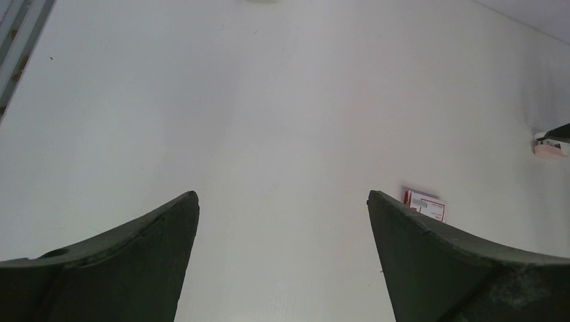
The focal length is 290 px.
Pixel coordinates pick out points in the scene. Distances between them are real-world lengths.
* **dist pixel column 163, row 221 to pixel column 58, row 44:** 35.4 centimetres
* **depth margin pixel column 58, row 44 over pixel column 141, row 270:** 24.3 centimetres
* **sensor-to-pixel column 163, row 221 distance:** 10.5 centimetres
